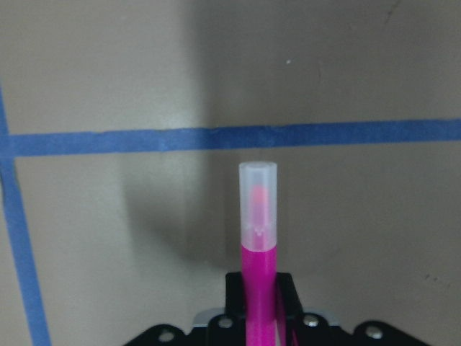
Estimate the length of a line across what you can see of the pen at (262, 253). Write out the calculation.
Real span ≈ 1.5 cm
Endpoints: (242, 253), (276, 253)
Span in the image = 276 - 242 = 34 px
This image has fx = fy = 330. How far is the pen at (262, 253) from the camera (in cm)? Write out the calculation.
Depth = focal length * real span / span in the image = 330 * 1.5 / 34 = 14.6 cm
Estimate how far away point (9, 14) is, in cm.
13.6
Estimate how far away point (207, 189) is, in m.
0.156
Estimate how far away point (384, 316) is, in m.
0.175
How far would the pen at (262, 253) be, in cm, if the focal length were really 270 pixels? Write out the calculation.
Depth = focal length * real span / span in the image = 270 * 1.5 / 34 = 11.9 cm
